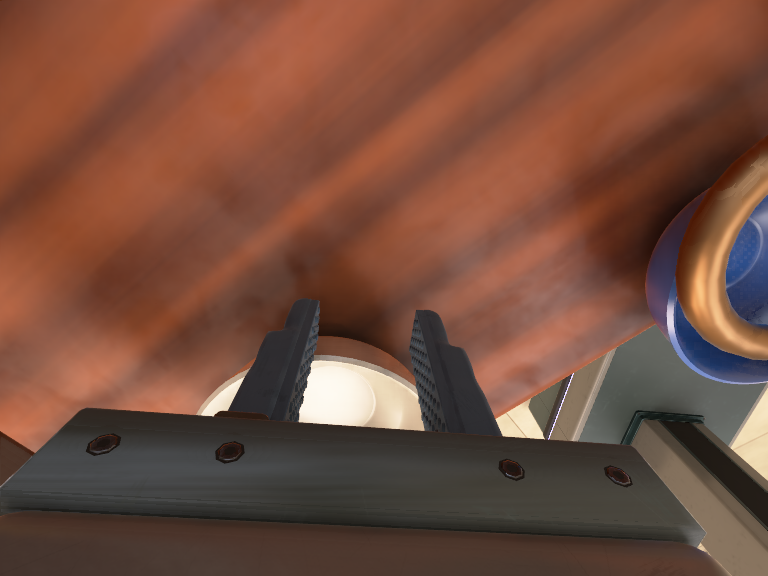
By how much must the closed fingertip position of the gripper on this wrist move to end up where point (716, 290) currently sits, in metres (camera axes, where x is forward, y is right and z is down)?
(-0.015, 0.139, -0.015)

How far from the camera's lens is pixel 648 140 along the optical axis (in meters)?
0.185

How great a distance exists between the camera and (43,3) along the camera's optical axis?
0.509 feet

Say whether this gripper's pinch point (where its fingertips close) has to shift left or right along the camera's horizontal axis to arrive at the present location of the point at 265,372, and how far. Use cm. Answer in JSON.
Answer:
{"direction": "left", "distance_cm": 2.6}

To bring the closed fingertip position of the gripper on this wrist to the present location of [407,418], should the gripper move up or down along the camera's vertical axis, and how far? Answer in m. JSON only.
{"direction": "down", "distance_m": 0.062}

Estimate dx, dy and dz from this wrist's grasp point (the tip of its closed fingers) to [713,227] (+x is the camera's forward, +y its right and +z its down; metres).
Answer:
(-0.022, 0.131, -0.039)

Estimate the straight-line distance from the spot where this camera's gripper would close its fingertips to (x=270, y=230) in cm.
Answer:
7.6

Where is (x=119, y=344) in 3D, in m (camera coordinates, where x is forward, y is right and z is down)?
(0.217, -0.153, 0.033)

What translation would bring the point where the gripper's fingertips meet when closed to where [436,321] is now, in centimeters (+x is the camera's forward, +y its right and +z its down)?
(-1.3, 2.9, -0.3)

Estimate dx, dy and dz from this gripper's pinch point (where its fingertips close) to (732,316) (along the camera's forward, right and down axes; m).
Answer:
(-0.009, 0.151, -0.004)

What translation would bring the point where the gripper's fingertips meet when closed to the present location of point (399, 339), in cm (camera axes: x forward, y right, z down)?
(6.0, 1.7, 1.5)

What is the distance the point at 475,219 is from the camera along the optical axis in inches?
7.75

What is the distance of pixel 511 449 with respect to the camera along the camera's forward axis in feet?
0.242

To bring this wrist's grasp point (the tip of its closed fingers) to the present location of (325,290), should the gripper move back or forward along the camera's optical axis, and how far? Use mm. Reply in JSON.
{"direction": "forward", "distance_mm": 46}

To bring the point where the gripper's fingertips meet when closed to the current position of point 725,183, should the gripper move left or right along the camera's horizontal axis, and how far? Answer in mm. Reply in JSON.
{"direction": "right", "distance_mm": 134}

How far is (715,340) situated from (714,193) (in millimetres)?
64

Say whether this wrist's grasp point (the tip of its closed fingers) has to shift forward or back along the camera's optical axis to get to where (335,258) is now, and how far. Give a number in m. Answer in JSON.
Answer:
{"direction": "forward", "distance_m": 0.039}

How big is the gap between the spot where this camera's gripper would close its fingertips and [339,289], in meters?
0.052

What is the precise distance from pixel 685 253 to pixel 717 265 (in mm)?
11
